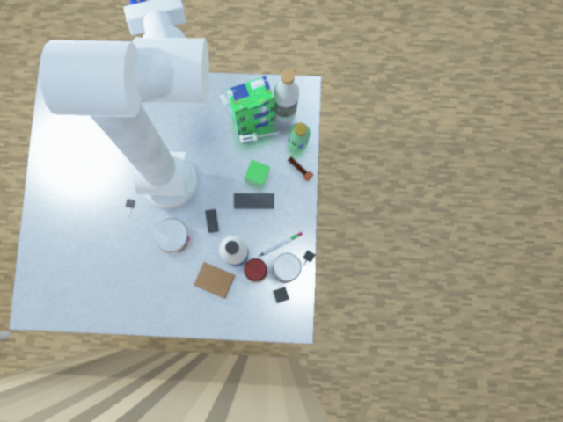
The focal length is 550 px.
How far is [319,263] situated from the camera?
2201 mm

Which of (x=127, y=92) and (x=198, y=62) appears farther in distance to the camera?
(x=198, y=62)

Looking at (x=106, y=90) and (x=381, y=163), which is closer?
(x=106, y=90)

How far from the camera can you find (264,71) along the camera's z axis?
91.49 inches

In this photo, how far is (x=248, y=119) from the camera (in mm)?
1301

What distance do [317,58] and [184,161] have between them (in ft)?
4.19

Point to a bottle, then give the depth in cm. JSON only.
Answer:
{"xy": [234, 251], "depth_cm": 116.4}

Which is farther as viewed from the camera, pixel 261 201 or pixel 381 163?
pixel 381 163

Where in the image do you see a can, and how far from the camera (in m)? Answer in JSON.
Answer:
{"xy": [171, 236], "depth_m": 1.316}

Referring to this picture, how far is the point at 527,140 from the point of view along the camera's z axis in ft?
7.55

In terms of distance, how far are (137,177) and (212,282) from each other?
0.30 metres

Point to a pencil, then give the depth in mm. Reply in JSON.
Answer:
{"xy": [281, 243], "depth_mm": 1345}

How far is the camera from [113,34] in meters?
2.33

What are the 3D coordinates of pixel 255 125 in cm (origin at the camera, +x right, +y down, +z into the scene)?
(-6.5, -21.4, 136.5)

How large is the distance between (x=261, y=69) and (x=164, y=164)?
130.8cm

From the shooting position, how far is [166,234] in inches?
51.81

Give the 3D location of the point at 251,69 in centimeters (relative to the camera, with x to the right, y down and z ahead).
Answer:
(-12.9, -59.9, 232.4)

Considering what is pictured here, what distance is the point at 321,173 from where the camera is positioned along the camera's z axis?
2260mm

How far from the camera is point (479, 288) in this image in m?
2.20

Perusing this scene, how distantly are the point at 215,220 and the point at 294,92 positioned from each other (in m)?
0.36
